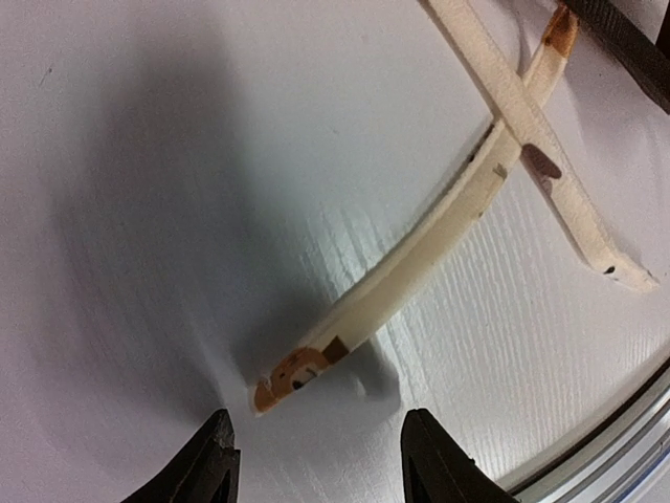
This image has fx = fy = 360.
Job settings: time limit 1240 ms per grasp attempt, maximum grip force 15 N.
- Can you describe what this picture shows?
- Two cream-coloured fabric strips with brown patches cross each other on a pale surface, with two dark gripper tips at the bottom edge and a dark strip in the top right corner.
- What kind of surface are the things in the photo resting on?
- They are on a smooth, pale white or greyish surface.
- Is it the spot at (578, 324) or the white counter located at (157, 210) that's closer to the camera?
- The white counter located at (157, 210)
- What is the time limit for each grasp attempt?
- 1240 ms
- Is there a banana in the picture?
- No, there is no banana in the picture.
